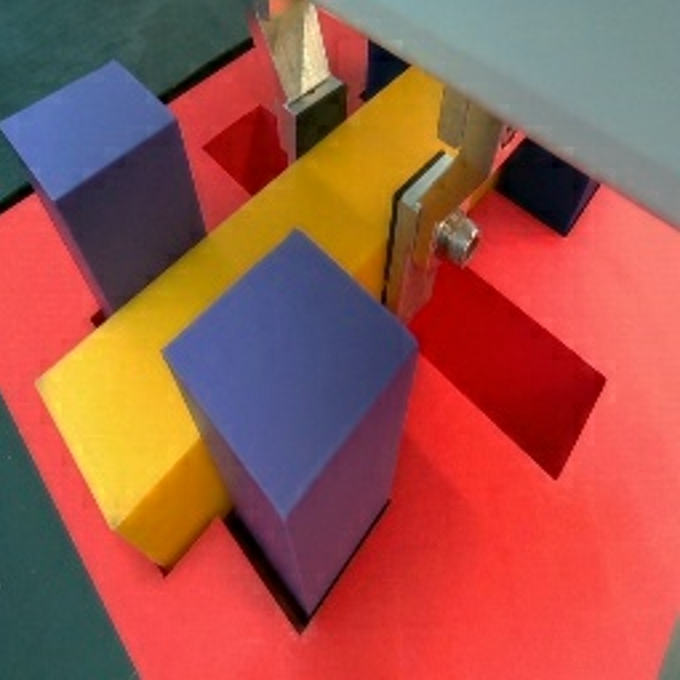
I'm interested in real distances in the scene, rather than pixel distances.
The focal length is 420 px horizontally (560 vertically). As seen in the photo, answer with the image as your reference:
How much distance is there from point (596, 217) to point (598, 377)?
0.056 m

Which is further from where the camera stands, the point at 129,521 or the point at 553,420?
the point at 553,420

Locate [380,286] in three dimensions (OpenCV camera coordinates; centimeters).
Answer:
(1.2, -1.2, 12.9)

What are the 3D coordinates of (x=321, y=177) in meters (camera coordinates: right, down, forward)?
(-0.006, -0.037, 0.127)

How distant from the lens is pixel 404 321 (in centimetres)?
13.5

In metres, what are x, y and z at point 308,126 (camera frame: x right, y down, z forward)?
(-0.010, -0.050, 0.130)

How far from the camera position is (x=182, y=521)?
0.321 feet

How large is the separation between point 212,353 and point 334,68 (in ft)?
0.577

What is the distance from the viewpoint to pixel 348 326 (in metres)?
0.069

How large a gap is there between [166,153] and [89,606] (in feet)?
0.412

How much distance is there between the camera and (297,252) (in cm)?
7.7

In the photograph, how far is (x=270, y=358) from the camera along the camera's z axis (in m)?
0.066

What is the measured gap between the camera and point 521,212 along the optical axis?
162mm

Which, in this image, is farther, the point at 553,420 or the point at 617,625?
the point at 553,420

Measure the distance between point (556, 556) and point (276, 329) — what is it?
86 mm

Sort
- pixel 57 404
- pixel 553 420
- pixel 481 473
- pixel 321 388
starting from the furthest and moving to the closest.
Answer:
1. pixel 553 420
2. pixel 481 473
3. pixel 57 404
4. pixel 321 388

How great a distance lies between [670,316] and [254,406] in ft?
0.477

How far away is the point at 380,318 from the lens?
0.070 meters

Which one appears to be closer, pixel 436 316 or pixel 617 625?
pixel 617 625

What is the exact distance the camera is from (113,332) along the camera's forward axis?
10.1cm

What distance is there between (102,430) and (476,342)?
0.128 meters

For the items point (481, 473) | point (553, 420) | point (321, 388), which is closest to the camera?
point (321, 388)

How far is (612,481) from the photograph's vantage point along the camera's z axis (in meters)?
0.115
